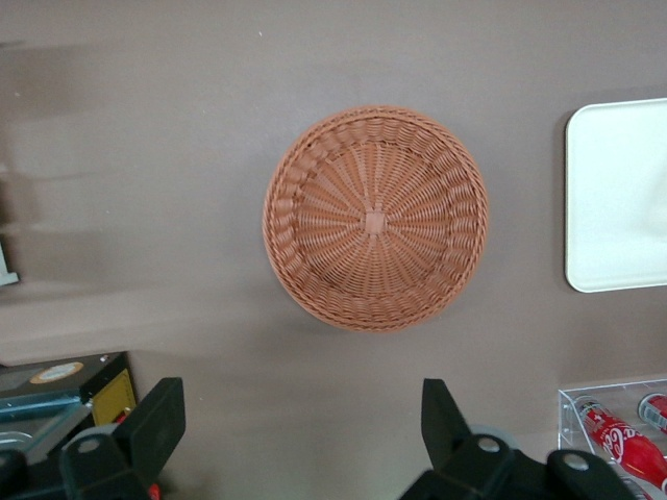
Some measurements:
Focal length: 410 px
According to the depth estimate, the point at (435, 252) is 57.5 cm from the camera.
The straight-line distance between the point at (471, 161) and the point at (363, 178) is 14.3 cm.
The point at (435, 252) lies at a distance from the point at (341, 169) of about 17.7 cm.
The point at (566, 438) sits 63.3 cm from the camera.
